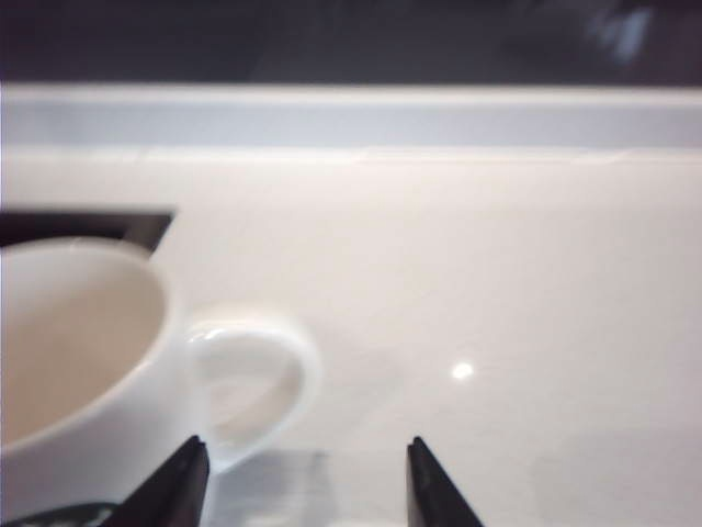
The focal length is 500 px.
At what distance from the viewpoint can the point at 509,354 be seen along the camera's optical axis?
0.254 meters

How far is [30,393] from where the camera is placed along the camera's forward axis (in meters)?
0.163

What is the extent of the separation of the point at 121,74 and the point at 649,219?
1.453 feet

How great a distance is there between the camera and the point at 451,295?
294 millimetres

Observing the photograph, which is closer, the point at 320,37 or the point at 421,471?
the point at 421,471

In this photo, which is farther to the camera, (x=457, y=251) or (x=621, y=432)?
(x=457, y=251)

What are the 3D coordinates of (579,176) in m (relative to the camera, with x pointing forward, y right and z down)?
(0.427, 0.190, -0.073)

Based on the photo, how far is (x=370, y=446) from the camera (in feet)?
0.690

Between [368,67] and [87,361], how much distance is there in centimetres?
35.1

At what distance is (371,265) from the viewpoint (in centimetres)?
32.0

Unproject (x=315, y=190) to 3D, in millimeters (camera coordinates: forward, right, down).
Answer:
(409, -34, -59)

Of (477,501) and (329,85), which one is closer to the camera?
(477,501)

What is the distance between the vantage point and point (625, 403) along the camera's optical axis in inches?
8.98

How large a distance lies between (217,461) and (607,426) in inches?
6.50

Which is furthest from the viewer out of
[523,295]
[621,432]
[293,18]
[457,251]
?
[293,18]

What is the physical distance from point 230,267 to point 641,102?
38.0cm

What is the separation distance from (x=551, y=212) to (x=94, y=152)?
39.5 centimetres

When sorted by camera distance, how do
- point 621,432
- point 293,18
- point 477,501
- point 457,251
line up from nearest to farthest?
point 477,501 → point 621,432 → point 457,251 → point 293,18

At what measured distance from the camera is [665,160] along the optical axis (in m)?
0.450

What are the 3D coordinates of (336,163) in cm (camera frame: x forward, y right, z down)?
(45.4, -1.9, -9.0)

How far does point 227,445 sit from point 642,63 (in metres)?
0.454

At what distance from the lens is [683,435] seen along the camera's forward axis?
213mm

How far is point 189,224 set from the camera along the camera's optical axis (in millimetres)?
363
